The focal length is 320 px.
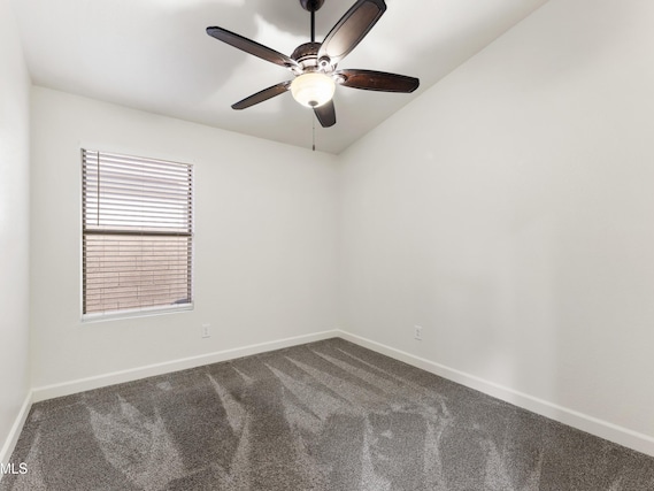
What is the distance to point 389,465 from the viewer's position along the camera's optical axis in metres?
1.77

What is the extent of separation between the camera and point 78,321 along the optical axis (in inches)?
97.8

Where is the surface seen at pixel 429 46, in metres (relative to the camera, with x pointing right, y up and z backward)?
(0.81, 1.58, -2.57)

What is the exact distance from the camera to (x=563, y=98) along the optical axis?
2273 millimetres

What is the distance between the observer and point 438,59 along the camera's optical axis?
2730 mm

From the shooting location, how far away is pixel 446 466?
5.85 feet

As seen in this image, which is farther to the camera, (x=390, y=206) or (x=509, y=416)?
(x=390, y=206)

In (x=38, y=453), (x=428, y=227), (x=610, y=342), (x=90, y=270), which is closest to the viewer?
(x=38, y=453)

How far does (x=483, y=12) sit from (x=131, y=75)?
263cm

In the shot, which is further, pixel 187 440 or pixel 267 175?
pixel 267 175

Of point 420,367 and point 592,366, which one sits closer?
point 592,366

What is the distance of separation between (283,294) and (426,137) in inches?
89.4

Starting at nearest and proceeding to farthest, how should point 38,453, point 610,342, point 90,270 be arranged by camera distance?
1. point 38,453
2. point 610,342
3. point 90,270

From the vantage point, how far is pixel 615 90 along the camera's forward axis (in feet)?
6.76

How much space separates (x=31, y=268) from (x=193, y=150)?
1629 mm

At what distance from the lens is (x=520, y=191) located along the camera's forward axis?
8.18 ft

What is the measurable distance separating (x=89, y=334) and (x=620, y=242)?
3874 millimetres

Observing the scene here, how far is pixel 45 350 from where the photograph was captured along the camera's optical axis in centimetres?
236

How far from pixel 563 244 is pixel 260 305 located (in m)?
2.76

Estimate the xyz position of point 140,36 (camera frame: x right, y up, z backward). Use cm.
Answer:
(-122, 137, -203)

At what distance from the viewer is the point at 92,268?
2597 millimetres

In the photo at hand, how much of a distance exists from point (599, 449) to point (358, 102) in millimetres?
3153

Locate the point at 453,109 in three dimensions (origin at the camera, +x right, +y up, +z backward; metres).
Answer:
(1.13, 1.22, -2.92)
